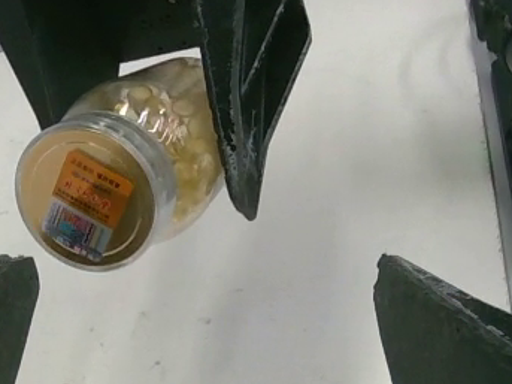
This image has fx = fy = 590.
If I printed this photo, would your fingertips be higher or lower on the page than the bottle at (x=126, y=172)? lower
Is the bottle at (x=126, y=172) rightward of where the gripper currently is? nope
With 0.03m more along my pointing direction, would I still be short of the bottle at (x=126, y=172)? nope
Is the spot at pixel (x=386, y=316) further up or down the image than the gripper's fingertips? down
